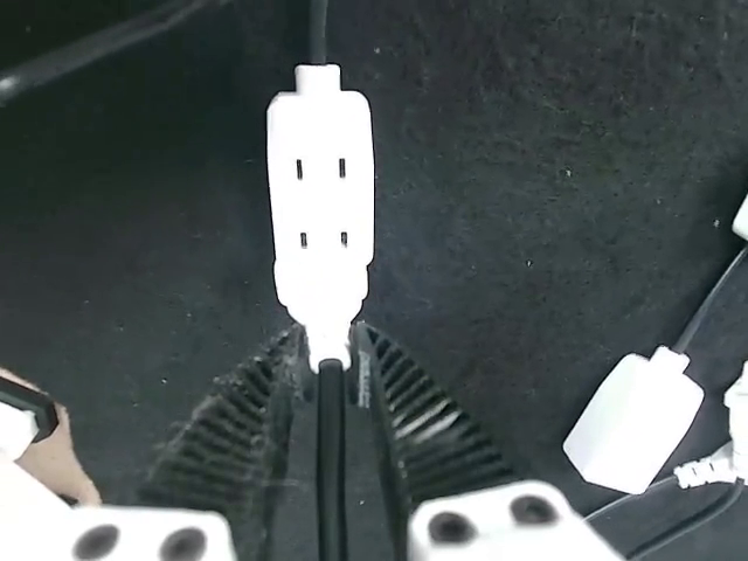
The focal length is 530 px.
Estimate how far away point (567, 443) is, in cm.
21.6
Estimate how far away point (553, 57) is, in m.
0.156
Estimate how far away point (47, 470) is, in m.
0.209
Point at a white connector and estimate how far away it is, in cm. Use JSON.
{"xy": [320, 145], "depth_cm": 13.3}
